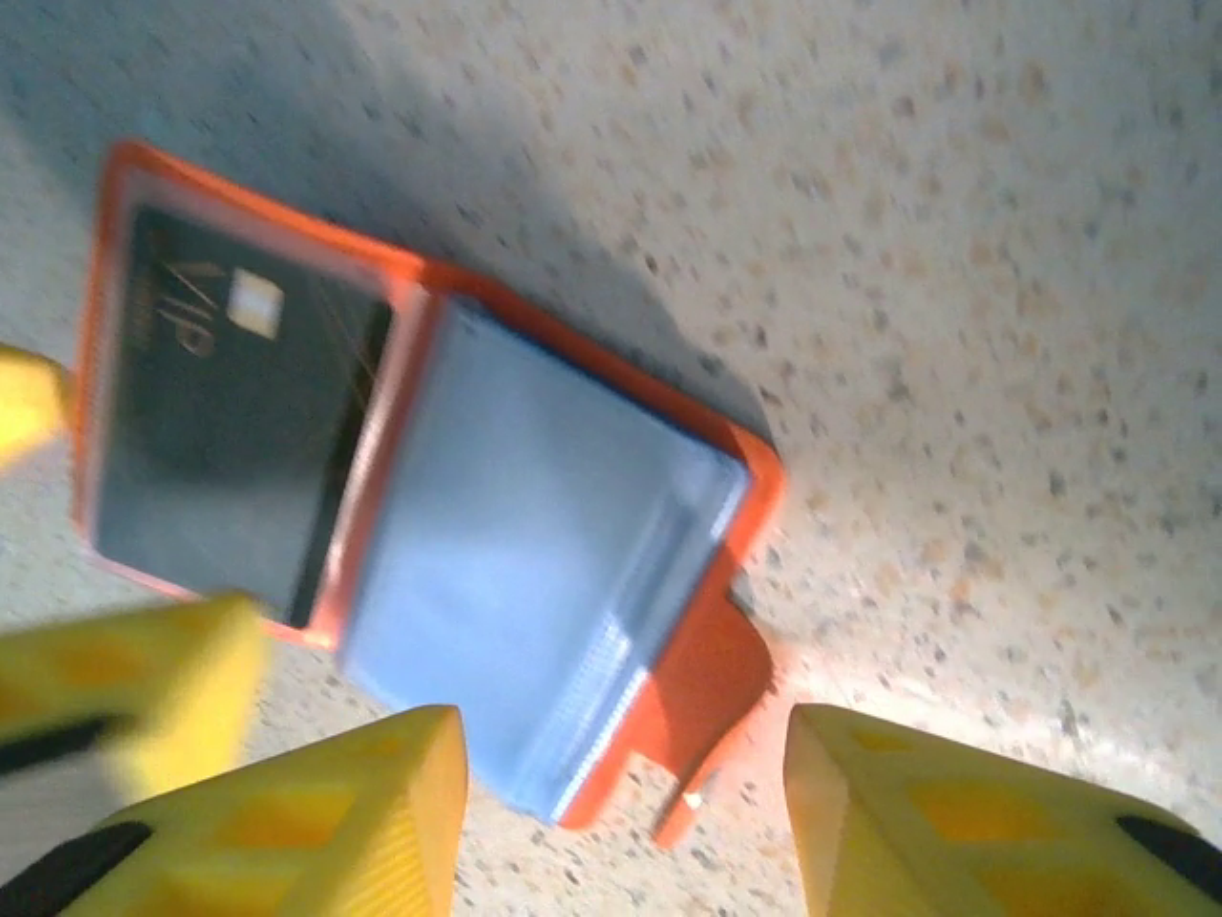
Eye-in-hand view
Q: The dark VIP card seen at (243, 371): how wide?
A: 52 mm
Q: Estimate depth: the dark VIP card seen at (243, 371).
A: 152 mm
